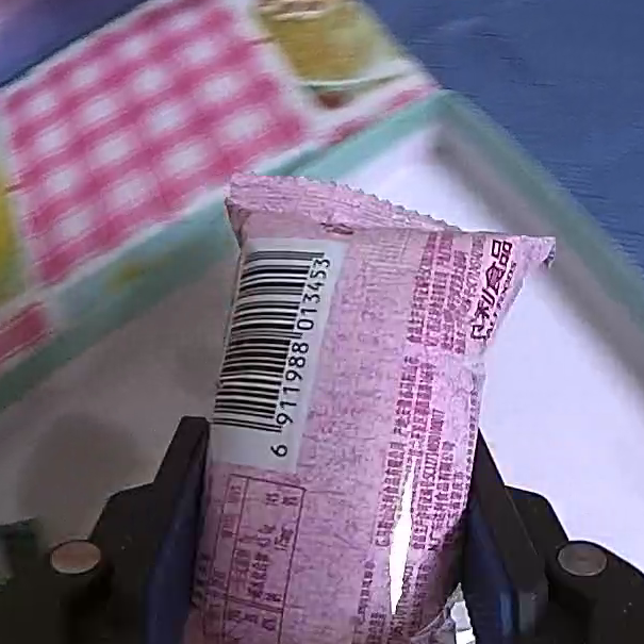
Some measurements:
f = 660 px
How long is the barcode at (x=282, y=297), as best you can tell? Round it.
~4cm
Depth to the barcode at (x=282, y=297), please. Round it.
~10cm
